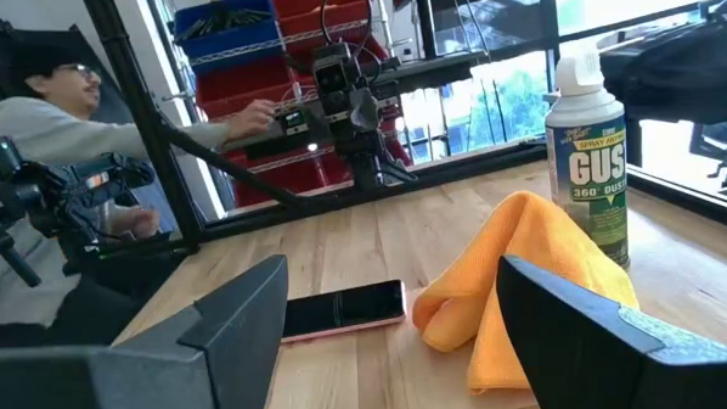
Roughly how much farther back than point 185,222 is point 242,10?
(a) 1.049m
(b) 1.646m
(b) 1.646m
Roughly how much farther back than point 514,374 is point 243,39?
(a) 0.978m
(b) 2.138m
(b) 2.138m
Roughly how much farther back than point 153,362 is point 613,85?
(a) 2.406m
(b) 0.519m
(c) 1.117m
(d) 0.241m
(c) 1.117m
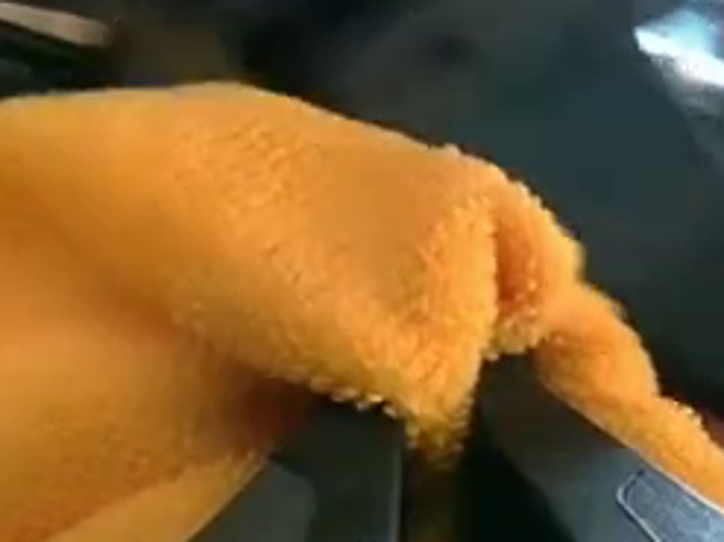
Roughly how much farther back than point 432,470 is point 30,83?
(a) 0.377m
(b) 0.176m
(a) 0.377m
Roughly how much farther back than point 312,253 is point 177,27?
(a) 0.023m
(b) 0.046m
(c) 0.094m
(b) 0.046m
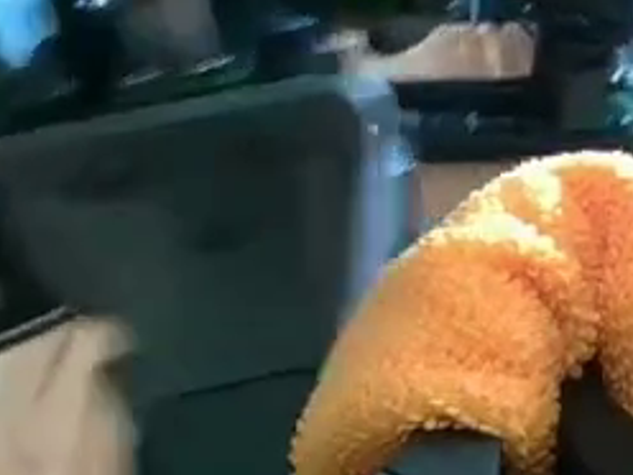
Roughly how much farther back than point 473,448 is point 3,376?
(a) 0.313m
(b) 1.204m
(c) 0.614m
(a) 0.313m
